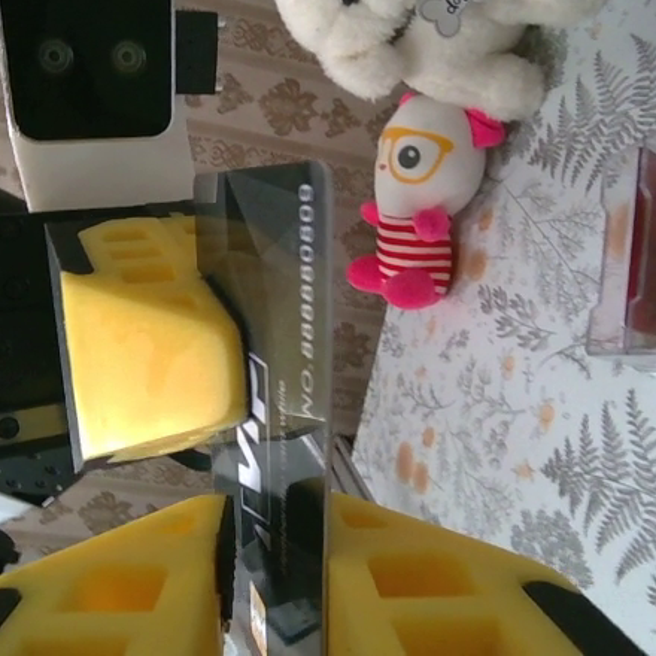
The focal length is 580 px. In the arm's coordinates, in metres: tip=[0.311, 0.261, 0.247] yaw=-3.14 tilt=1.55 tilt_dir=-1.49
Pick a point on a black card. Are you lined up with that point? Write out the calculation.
Black card: at (264, 219)
Spot straight below the gripper: (268, 519)
Gap right in the image ≈ 0.046 m
Gap up in the image ≈ 0.008 m
Image right, in the arm's axes = (cos(yaw), sin(yaw)) = (cos(-3.14), sin(-3.14)) = (-1.000, -0.002)
Image up, in the arm's axes = (-sin(yaw), cos(yaw)) = (0.002, -1.000)
Move = gap right × image right + gap up × image up = 0.046 × (-1.000, -0.002) + 0.008 × (0.002, -1.000) = (-0.046, -0.008) m
New position = tip + move = (0.311, 0.261) + (-0.046, -0.008) = (0.265, 0.253) m
Length of the move = √((-0.046)² + (-0.008)²) = 0.047 m
Lined up (within 0.02 m)? 0.047 ≥ 0.02, so no
